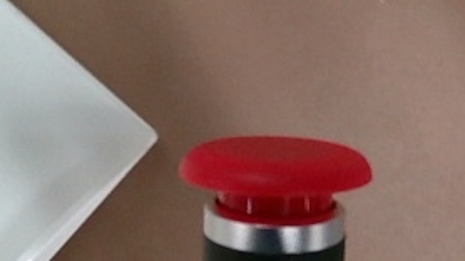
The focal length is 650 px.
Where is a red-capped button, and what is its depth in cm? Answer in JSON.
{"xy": [266, 178], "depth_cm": 12.3}
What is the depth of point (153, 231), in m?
0.476
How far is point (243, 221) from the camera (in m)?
0.124
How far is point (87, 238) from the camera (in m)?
0.474
